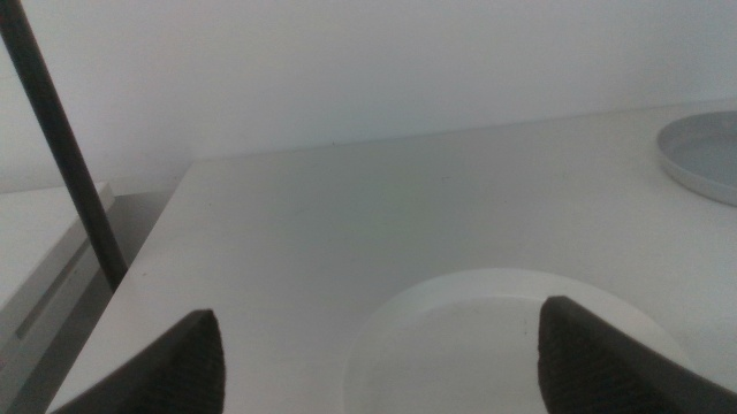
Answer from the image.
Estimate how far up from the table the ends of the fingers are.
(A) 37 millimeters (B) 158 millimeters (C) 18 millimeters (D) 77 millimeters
(B) 158 millimeters
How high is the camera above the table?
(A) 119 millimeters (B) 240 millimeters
(B) 240 millimeters
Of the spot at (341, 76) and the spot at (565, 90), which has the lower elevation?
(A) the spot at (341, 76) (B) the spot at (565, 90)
(B) the spot at (565, 90)
